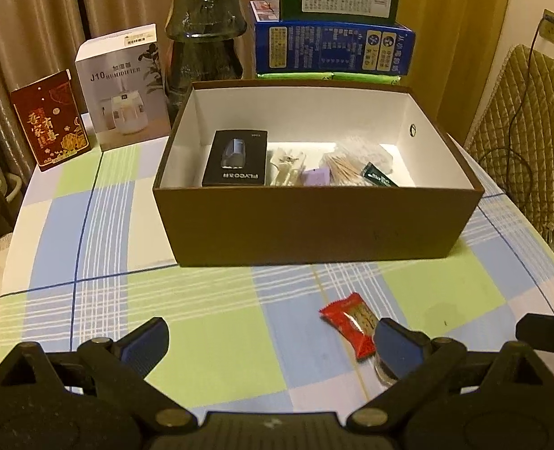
What depth would a depth sensor at the camera report for the humidifier carton at (123,89)?
a: 47.0 cm
b: 28.0 cm
=> a: 47.0 cm
Does the surface at (301,366) or the padded chair at (549,134) sit farther from the camera?
a: the surface at (301,366)
b: the padded chair at (549,134)
=> b: the padded chair at (549,134)
Give me the range from the camera to the brown open box at (315,233).
a: 83.6 cm
b: 53.9 cm
c: 34.8 cm
d: 129.5 cm
=> c: 34.8 cm
Need depth of the black shaver carton at (236,159) from the camera.
a: 138.1 cm
b: 44.5 cm
c: 78.4 cm
d: 25.2 cm
=> b: 44.5 cm
Let me know whether the red snack packet at (351,323) is farther from the camera than 52 cm.
a: No
b: Yes
=> a: No
Is the red card box at (51,120) nearer to the camera than the surface at (226,195), or the other way round?
a: the surface at (226,195)
b: the red card box at (51,120)
=> a: the surface at (226,195)
dist the surface at (302,169) to the black shaver carton at (236,159)?
a: 10.6 cm
b: 5.0 cm
=> a: 10.6 cm
